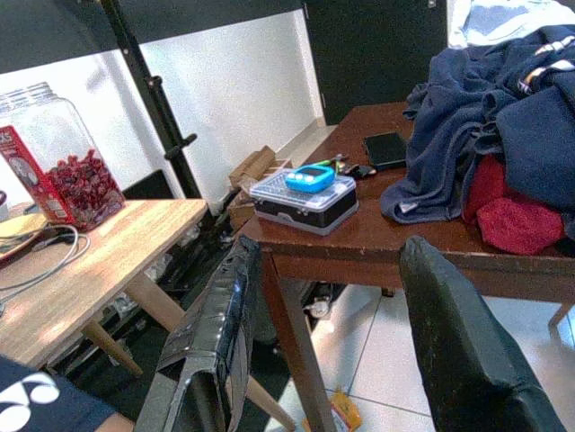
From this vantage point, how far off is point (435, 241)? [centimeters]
40.2 centimeters
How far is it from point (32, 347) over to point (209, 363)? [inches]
17.5 inches
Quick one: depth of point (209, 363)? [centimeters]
6.5 centimeters
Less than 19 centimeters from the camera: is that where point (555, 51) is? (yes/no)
no
